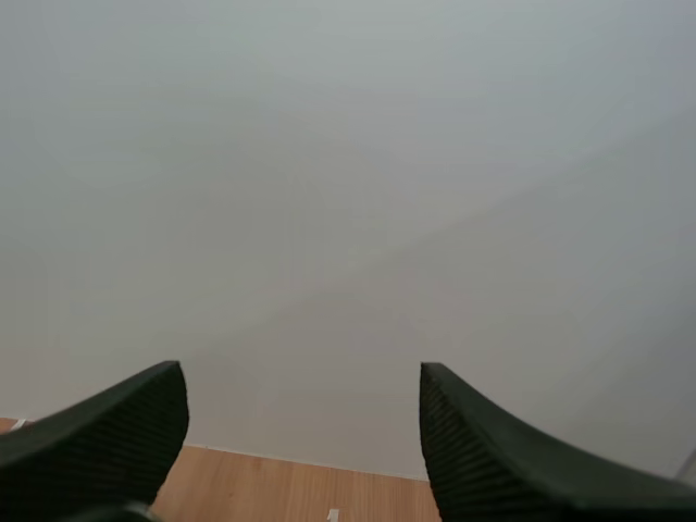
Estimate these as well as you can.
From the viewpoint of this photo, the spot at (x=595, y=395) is 482 mm away.
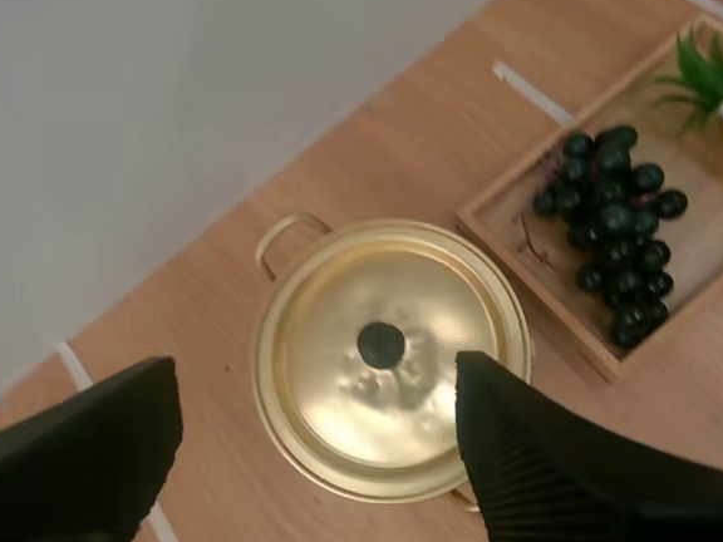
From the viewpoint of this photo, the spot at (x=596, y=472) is 60 mm away.
